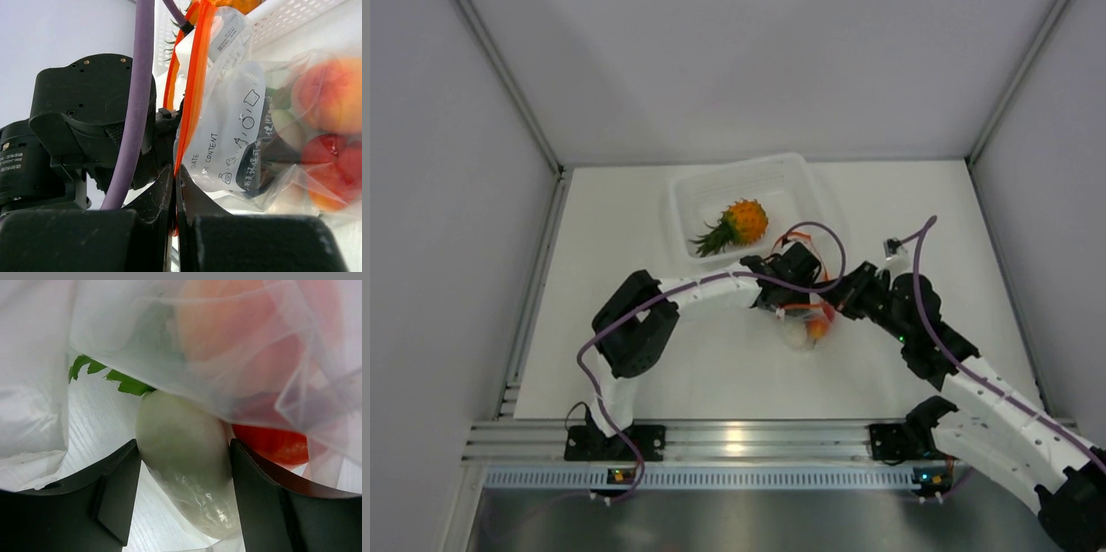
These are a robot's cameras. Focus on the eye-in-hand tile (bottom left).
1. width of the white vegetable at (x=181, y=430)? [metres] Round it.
0.05 m
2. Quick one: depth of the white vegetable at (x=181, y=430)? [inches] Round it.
4 in
